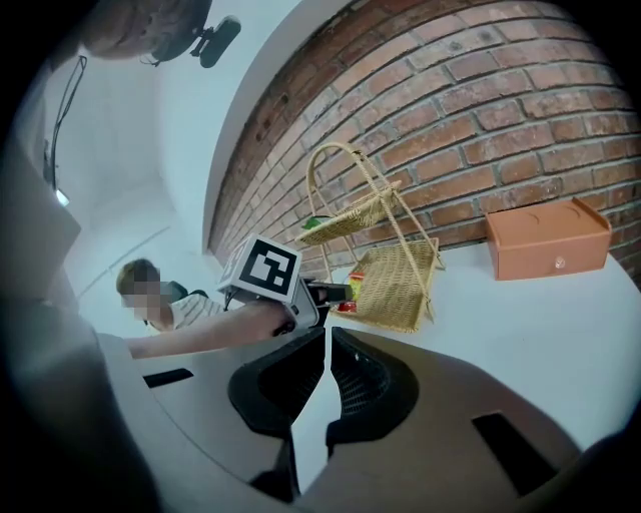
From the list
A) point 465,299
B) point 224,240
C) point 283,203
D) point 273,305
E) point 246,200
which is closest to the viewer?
point 273,305

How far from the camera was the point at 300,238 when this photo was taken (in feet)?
0.902

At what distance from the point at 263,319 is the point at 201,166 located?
88.3 cm

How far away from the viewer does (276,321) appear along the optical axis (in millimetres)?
146

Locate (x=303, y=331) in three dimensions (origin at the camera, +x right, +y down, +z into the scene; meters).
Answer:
(-0.016, 0.053, 0.099)

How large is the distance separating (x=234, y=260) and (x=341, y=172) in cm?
38.4

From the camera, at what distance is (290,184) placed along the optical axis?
1.743 ft

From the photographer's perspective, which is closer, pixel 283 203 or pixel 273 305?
pixel 273 305

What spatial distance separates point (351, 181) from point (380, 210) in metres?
0.238

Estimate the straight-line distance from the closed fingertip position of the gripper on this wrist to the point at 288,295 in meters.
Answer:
0.054

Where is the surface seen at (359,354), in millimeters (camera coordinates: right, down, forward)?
(18, 54, 74)

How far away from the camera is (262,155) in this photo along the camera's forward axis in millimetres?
521

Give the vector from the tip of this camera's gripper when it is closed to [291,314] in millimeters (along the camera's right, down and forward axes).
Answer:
(-28, 5, 37)

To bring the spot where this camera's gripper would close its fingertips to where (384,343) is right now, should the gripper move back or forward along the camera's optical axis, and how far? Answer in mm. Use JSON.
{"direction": "back", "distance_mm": 25}

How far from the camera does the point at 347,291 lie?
0.243 metres

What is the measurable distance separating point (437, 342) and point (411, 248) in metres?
0.246

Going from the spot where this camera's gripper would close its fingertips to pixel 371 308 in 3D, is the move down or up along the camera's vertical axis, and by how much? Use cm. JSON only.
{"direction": "down", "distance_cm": 5.8}

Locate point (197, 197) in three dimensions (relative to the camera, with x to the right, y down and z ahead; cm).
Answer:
(-89.5, -40.5, 82.7)

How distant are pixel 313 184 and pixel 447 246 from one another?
37.7cm

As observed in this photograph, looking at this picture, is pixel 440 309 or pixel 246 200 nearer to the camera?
pixel 440 309

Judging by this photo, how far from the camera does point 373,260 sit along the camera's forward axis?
1.490 feet

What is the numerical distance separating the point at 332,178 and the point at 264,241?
1.185 ft

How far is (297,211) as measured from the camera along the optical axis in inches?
23.13

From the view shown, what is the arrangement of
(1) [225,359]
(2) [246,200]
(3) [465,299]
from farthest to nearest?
(2) [246,200]
(3) [465,299]
(1) [225,359]

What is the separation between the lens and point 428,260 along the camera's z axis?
323mm

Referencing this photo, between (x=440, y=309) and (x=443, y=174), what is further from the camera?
(x=443, y=174)

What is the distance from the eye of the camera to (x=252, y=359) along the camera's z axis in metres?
0.063
